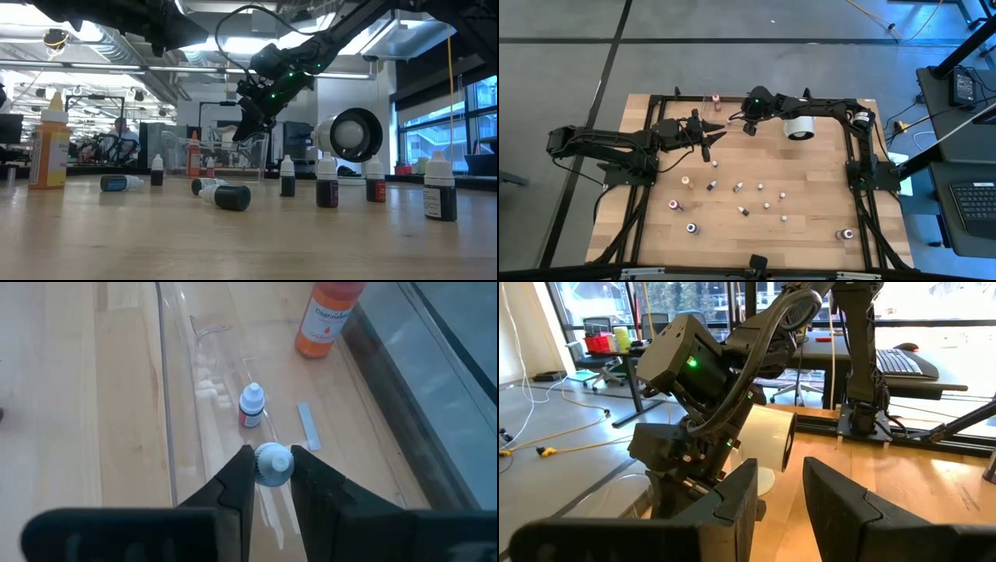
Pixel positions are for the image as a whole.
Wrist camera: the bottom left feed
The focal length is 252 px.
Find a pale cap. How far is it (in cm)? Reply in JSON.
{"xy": [273, 463], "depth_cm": 9.4}
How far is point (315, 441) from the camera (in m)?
0.20
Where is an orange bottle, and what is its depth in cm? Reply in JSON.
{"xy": [330, 317], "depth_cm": 19.0}
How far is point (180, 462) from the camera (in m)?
0.19
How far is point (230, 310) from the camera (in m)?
0.25
